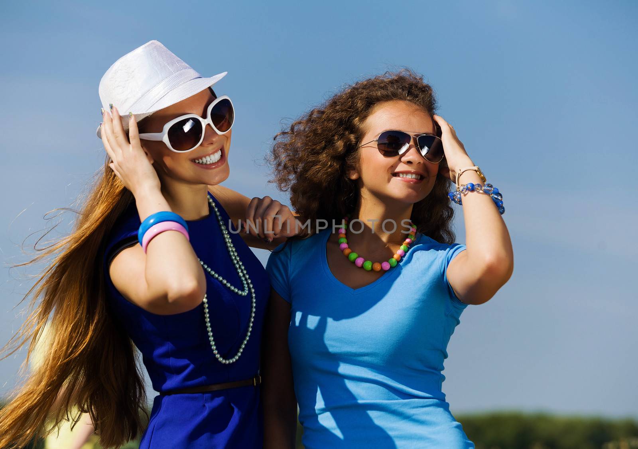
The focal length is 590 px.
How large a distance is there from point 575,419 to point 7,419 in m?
10.2

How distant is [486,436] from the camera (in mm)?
10031

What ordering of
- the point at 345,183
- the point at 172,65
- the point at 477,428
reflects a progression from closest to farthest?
1. the point at 172,65
2. the point at 345,183
3. the point at 477,428

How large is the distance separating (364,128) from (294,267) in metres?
0.93

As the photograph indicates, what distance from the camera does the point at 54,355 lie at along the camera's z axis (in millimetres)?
3000

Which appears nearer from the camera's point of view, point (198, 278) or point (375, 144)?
point (198, 278)

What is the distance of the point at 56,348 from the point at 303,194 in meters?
1.67

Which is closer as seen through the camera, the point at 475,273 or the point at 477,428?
the point at 475,273

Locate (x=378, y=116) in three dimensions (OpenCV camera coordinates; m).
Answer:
(0.35, -0.64, 3.47)

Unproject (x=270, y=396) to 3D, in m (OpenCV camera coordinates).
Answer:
(-0.26, 0.94, 3.20)

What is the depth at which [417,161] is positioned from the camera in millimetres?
3219

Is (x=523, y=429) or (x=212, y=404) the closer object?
(x=212, y=404)

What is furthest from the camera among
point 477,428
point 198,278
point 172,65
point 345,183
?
point 477,428

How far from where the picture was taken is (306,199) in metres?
3.71

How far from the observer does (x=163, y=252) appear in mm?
2443

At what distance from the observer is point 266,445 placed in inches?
123

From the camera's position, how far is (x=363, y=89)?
3.68m

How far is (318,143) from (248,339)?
141cm

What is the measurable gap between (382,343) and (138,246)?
1.28 metres

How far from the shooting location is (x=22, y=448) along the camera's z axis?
6.36m

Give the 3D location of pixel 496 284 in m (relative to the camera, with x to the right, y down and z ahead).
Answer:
(0.85, 0.29, 2.81)

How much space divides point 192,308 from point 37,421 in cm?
131

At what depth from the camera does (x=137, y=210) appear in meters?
2.86
